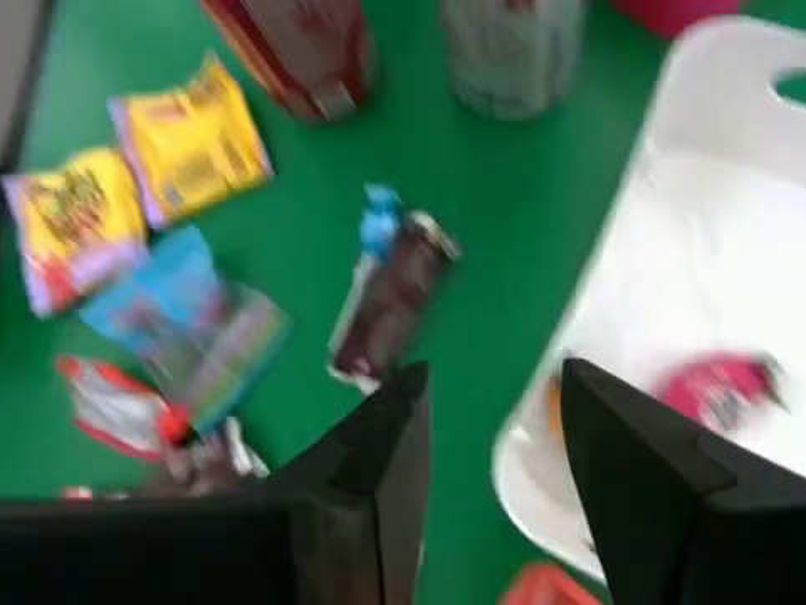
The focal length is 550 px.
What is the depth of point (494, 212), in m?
0.277
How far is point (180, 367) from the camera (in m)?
0.273
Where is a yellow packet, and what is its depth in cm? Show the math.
Pixel: (185, 126)
Opposite edges: (132, 164), (247, 113)
Size in the image = √((247 − 132)² + (164 − 113)²) = 126 px
Actual size ≈ 7.0 cm
Depth = focal length × actual size / size in the image = 550 × 7.0 / 126 = 30.6 cm
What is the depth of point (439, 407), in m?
0.261
